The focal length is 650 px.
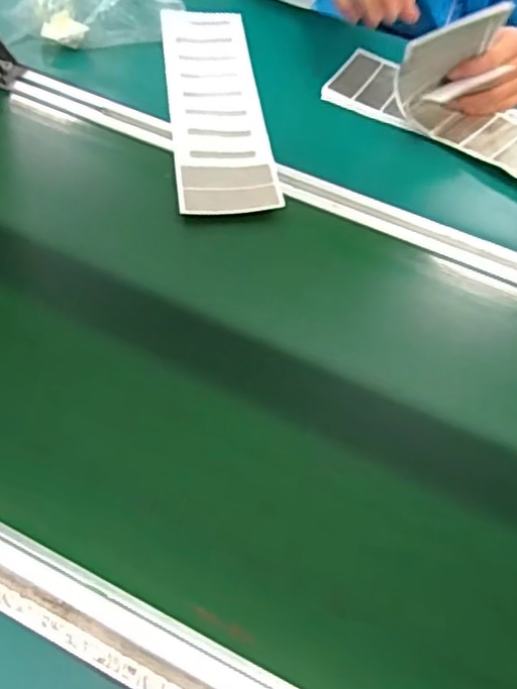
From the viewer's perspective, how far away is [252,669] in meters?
0.406

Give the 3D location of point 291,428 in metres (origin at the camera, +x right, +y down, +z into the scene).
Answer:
(0.026, 0.067, 0.521)

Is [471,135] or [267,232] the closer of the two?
[267,232]

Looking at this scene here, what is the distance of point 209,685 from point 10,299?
1.216 feet

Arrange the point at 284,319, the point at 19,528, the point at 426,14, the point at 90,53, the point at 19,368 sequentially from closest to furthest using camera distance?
the point at 19,528
the point at 19,368
the point at 284,319
the point at 90,53
the point at 426,14

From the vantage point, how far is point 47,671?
1.271 ft

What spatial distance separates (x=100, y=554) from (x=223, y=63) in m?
0.602

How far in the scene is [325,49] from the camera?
83.1cm

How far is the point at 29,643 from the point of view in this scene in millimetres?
395

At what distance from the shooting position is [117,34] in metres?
0.785

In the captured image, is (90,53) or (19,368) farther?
(90,53)

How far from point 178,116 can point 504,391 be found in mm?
445

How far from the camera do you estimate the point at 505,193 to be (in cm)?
70.1

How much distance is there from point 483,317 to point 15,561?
1.522 ft

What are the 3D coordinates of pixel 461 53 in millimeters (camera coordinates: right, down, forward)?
(215, -309, 712)

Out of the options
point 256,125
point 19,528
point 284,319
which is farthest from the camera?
point 256,125

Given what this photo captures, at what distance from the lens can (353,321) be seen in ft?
2.073

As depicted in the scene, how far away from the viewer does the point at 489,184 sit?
2.315 ft

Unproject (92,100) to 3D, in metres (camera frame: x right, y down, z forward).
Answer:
(-0.191, -0.280, 0.742)

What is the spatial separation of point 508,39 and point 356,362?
1.341 ft

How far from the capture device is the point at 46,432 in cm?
50.9

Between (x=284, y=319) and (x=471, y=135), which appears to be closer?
(x=284, y=319)

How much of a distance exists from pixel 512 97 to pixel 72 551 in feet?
2.217
